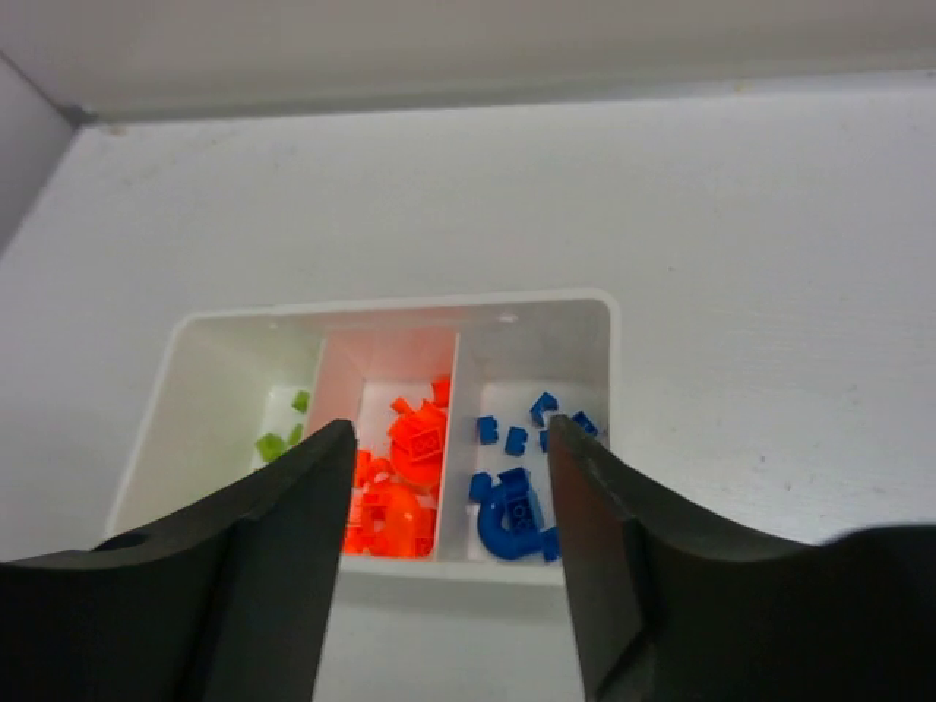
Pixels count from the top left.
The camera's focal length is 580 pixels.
The lateral offset of the dark blue lego near (515, 446) from the gripper fingertips is 33 mm right.
The along-axis distance from the fingertips to the dark blue lego near (515, 446) works out to 102 mm.
